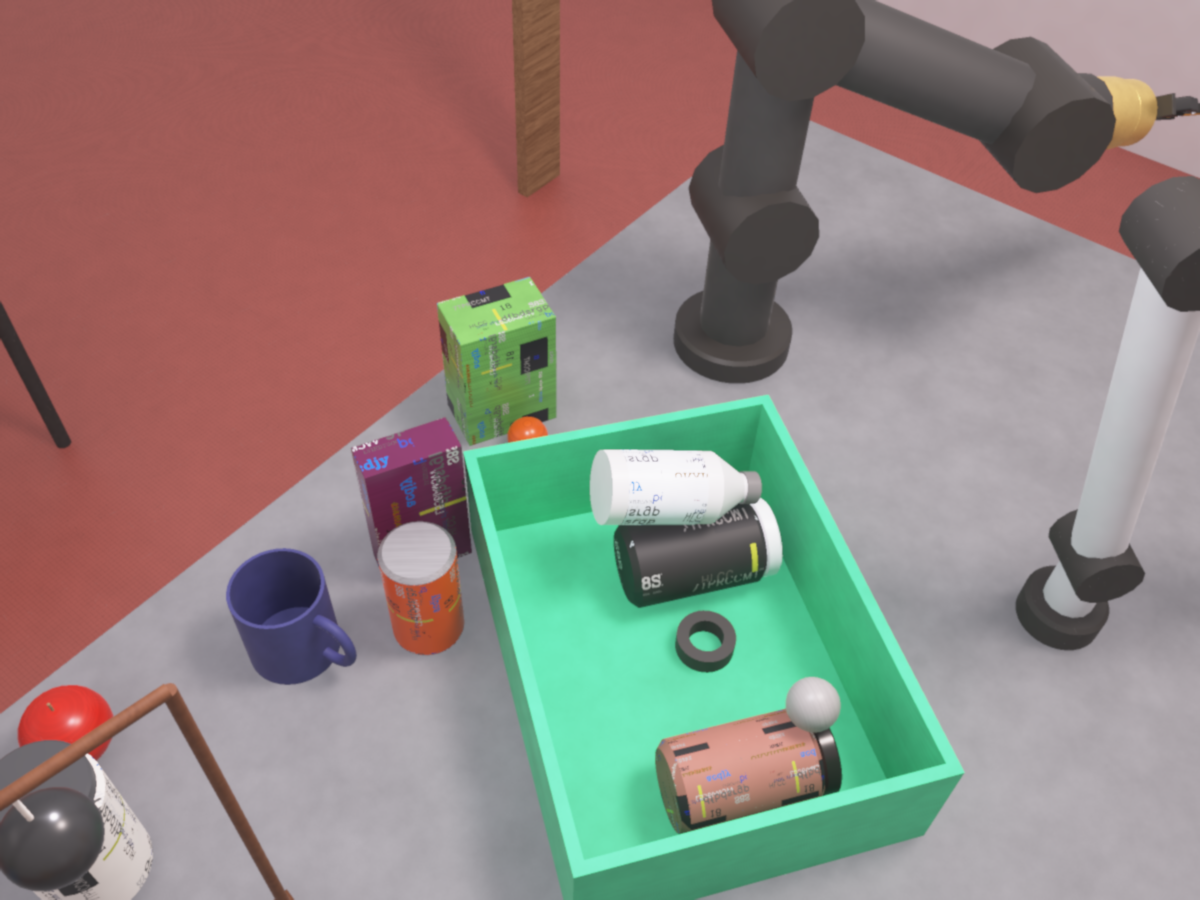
- Edge to edge, how wide is the can at (422, 587)? I need it in centimeters. Round it. Say it as you would aloud.
- Six centimetres
- The roll of tape at (697, 655) width? I need it in centimeters. Round it. Say it as you would aloud.
- Five centimetres
- Jaw opening for the bottle at (667, 487)? I need it in centimeters. Round it. Say it as you would aloud.
- Six centimetres
- Measure the bottle at (667, 487) for me, longest side. I need it in centimeters. Round it. Say it as you would aloud.
- Sixteen centimetres
